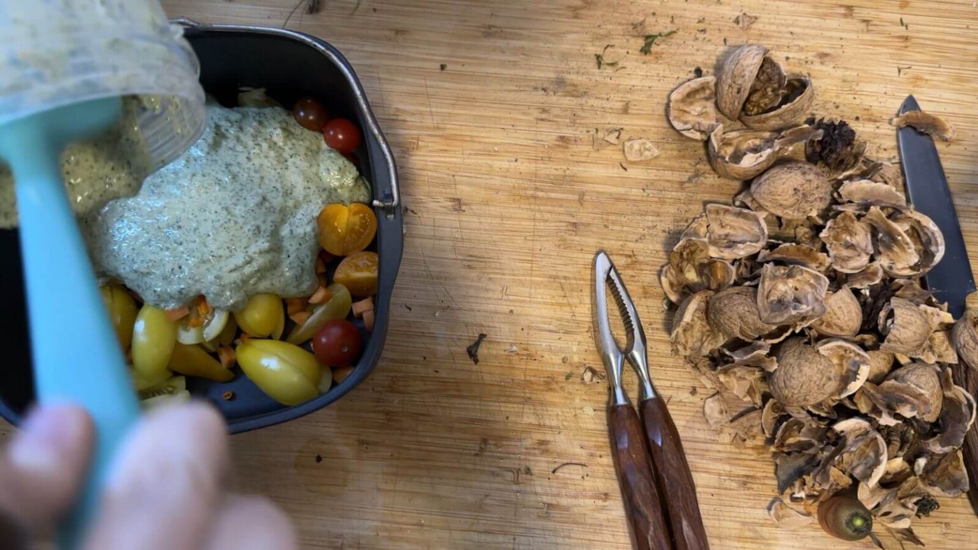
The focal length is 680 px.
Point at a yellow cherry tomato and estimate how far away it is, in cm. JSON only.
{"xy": [280, 369], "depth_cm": 28.9}
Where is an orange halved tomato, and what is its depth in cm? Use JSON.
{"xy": [346, 228], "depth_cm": 30.3}
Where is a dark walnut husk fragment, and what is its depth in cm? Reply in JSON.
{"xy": [834, 145], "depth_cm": 31.7}
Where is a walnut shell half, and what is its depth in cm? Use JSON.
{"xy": [752, 149], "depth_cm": 32.5}
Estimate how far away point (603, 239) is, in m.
0.329
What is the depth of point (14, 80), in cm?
17.5
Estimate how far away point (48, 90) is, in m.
0.177
